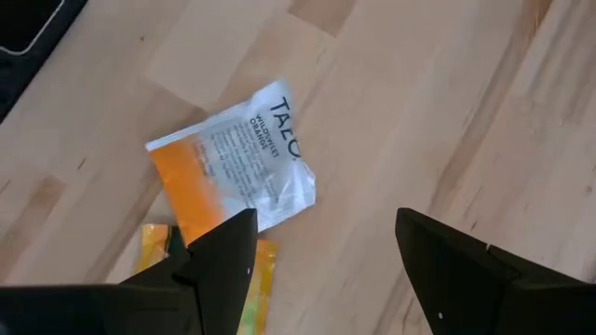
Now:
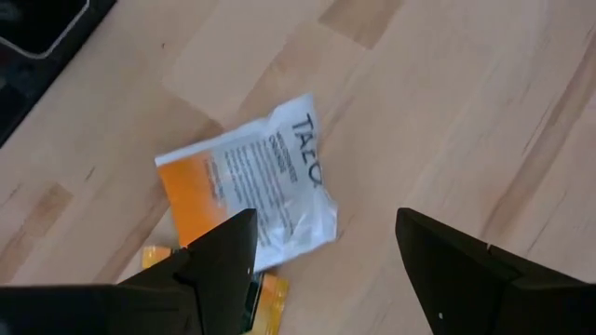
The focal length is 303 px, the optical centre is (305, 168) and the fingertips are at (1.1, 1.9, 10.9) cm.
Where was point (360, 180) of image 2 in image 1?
[333, 151]
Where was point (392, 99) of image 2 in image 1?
[356, 80]
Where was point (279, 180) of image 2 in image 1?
[262, 157]
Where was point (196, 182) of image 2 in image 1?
[187, 164]
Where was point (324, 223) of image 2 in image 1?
[304, 191]
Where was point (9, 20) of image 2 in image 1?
out of view
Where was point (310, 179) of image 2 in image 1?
[290, 153]
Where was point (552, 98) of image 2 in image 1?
[485, 79]
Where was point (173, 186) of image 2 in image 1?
[165, 168]
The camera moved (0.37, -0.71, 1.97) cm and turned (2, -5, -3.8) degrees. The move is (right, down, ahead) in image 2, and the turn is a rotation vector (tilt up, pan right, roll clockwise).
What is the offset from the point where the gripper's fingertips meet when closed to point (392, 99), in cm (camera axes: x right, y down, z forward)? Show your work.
Same point in image 1: (356, 80)
Lens distortion: small
Corrected for the turn = (356, 80) rotated by (-2, 5, 3.8) degrees = (389, 94)
Shift in y = 94 - 99 = -5 px, too small to triangulate
Depth ≈ 14.5 cm
Right of the camera = (x - centre x) * depth / focal length = (392 - 305) * 14.5 / 303 = 4.2 cm
Down from the camera = (y - centre y) * depth / focal length = (99 - 168) * 14.5 / 303 = -3.3 cm
From the fingertips = (right, down, depth) - fingertips = (4.2, -3.3, 14.5) - (1.1, 1.9, 10.9) = (3.1, -5.2, 3.6) cm
Is that point where the fingertips would close? no
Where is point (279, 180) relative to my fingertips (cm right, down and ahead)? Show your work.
Same point in image 1: (262, 157)
Lens distortion: small, but the point shifts too little to triangulate reliably
Depth ≈ 13.7 cm
Right of the camera = (x - centre x) * depth / focal length = (279 - 305) * 13.7 / 303 = -1.2 cm
Down from the camera = (y - centre y) * depth / focal length = (180 - 168) * 13.7 / 303 = 0.5 cm
From the fingertips = (right, down, depth) - fingertips = (-1.2, 0.5, 13.7) - (1.1, 1.9, 10.9) = (-2.3, -1.4, 2.8) cm
Is that point where the fingertips would close? no
